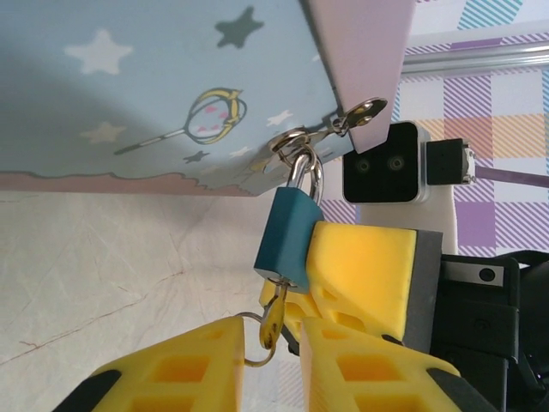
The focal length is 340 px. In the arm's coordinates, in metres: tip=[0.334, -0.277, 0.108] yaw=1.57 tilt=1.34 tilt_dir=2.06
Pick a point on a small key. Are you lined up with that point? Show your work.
Small key: at (273, 318)
Spot straight below the gripper: (23, 312)
Error right in the picture ≈ -0.003 m
Error up in the picture ≈ 0.005 m
Picture right, in the arm's axes = (cos(yaw), sin(yaw)) = (cos(1.57), sin(1.57)) = (0.001, 1.000)
Picture up, in the arm's axes = (-sin(yaw), cos(yaw)) = (-1.000, 0.001)
Move = error right × picture right + error up × picture up = -0.003 × (0.001, 1.000) + 0.005 × (-1.000, 0.001) = (-0.005, -0.003) m
Goal = tip + move = (0.334, -0.277) + (-0.005, -0.003) = (0.329, -0.280) m
Distance to move = √((-0.005)² + (-0.003)²) = 0.006 m
Lined up (within 0.02 m)? 0.006 < 0.02, so yes
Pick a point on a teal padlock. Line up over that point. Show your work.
Teal padlock: at (289, 236)
Spot straight below the gripper: (23, 312)
Error right in the picture ≈ -0.005 m (measured parallel to the ground, though from here the point appears right of the landing spot)
Error up in the picture ≈ 0.028 m
Picture right, in the arm's axes = (cos(yaw), sin(yaw)) = (cos(1.57), sin(1.57)) = (0.001, 1.000)
Picture up, in the arm's axes = (-sin(yaw), cos(yaw)) = (-1.000, 0.001)
Move = error right × picture right + error up × picture up = -0.005 × (0.001, 1.000) + 0.028 × (-1.000, 0.001) = (-0.028, -0.005) m
Goal = tip + move = (0.334, -0.277) + (-0.028, -0.005) = (0.306, -0.282) m
Distance to move = √((-0.028)² + (-0.005)²) = 0.028 m
Already lined up (within 0.02 m)? 0.028 ≥ 0.02, so no
